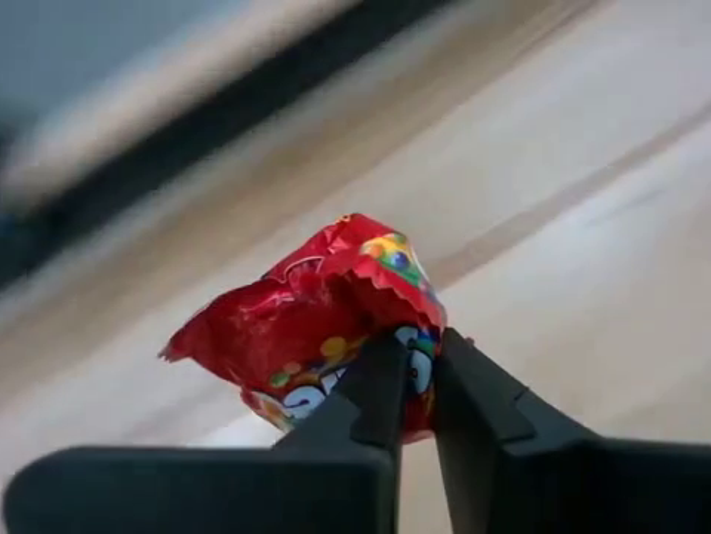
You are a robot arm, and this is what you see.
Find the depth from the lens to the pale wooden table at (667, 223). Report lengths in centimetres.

~18.3 centimetres.

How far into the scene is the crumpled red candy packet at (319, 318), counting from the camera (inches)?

~4.0 inches.

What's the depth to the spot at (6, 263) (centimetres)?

~18.4 centimetres.

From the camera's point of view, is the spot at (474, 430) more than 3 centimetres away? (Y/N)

Y.

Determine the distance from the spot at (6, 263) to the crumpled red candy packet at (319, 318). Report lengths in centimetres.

~14.9 centimetres.

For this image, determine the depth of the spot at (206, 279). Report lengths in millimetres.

~189 millimetres.

